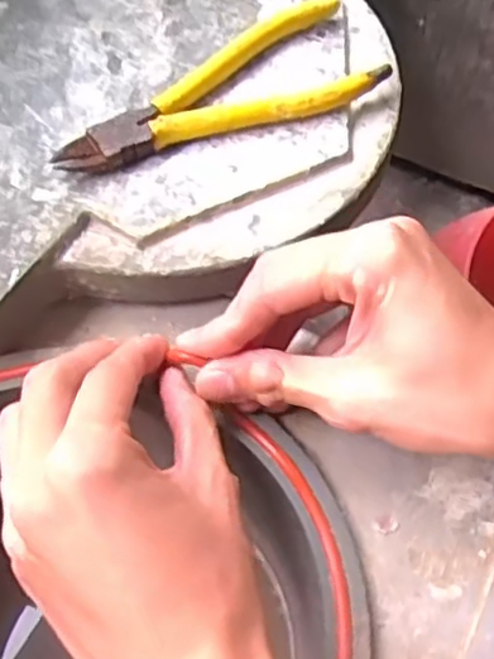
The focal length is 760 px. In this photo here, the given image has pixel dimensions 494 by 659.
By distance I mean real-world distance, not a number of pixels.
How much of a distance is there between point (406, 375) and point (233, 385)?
0.228 feet

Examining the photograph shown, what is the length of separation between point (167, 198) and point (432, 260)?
4.84 inches

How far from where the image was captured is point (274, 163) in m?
0.340

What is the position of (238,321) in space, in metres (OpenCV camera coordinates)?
(-0.003, -0.003, 0.278)

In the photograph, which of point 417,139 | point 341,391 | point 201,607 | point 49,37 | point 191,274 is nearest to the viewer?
point 201,607

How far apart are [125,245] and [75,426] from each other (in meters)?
0.107

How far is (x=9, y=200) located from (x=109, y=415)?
0.127 metres

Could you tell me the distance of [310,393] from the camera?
27.6 cm

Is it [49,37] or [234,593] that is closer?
[234,593]

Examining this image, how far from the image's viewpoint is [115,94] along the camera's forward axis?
35.9 cm

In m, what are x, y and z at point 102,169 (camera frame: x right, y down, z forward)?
(-0.059, -0.066, 0.331)

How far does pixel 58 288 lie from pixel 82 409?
0.341 feet

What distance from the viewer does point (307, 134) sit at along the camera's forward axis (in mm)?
346

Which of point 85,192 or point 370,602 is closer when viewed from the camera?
point 370,602

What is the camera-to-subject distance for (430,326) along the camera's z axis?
0.249 metres

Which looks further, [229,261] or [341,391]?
[229,261]

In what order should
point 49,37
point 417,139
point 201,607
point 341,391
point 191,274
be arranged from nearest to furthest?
point 201,607, point 341,391, point 191,274, point 49,37, point 417,139

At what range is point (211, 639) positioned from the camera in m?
0.225

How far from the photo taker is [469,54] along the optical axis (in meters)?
0.549

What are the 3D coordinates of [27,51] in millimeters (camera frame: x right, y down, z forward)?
(-98, -125, 369)

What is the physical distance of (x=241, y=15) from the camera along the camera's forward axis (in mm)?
381

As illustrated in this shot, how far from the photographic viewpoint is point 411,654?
27.0cm

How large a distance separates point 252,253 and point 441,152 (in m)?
0.354
